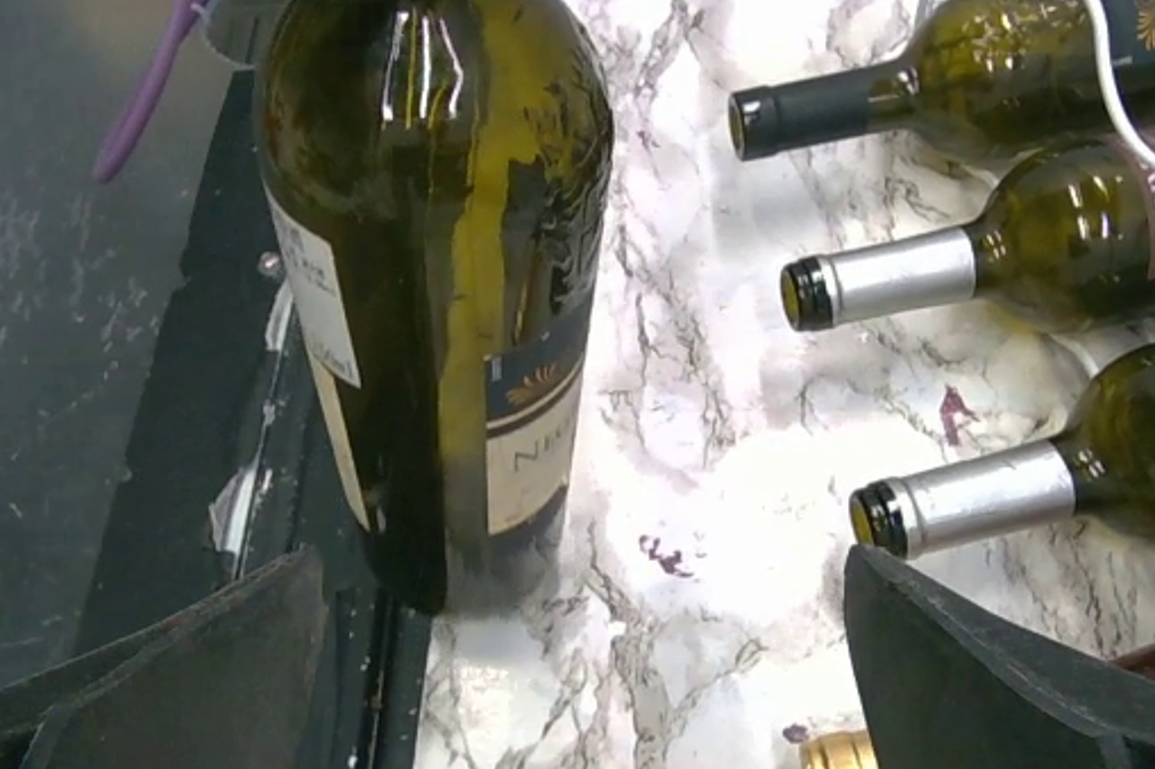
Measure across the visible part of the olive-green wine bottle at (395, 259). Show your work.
Real size ≈ 6.5 cm
Endpoints: (284, 259), (595, 259)
Apparent size = 595 − 284 = 311 px
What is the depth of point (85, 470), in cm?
38.9
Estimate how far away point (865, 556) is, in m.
0.139
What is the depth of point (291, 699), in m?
0.134
